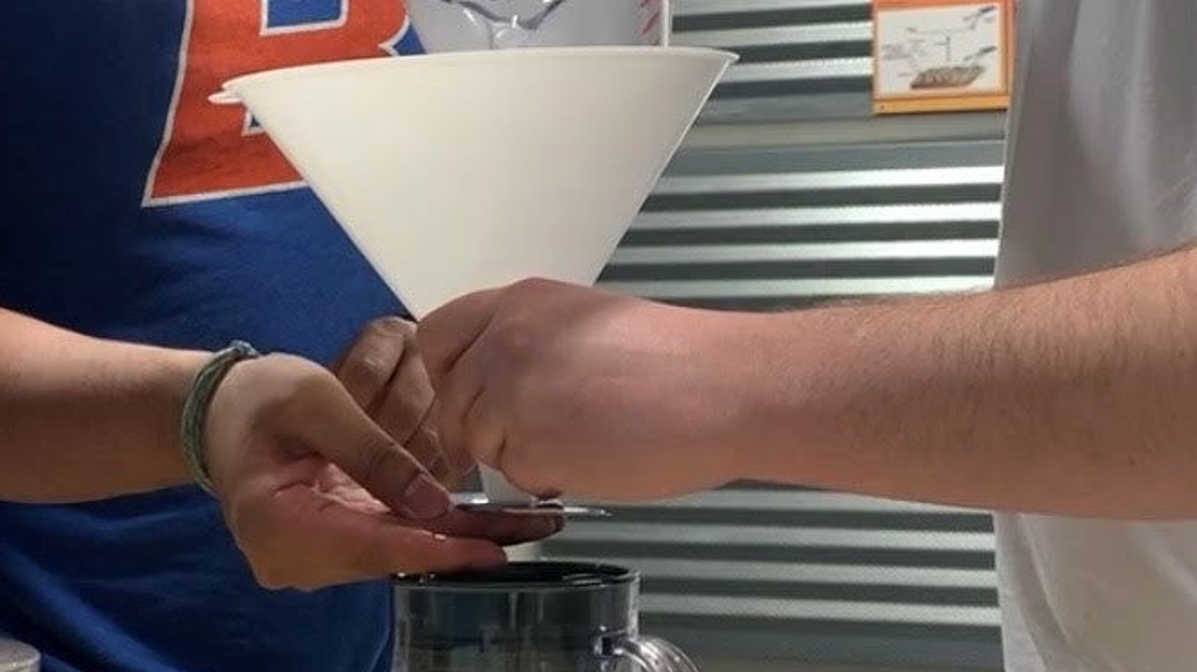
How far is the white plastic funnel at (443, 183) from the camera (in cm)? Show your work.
Endpoints: (216, 97), (728, 69)
True size ≈ 20.6 cm
Apparent size = √((728 - 216)² + (97 - 69)²) = 513 px
Focal length ≈ 2090 px
Depth = focal length × true size / apparent size = 2090 × 20.6 / 513 = 83.9 cm
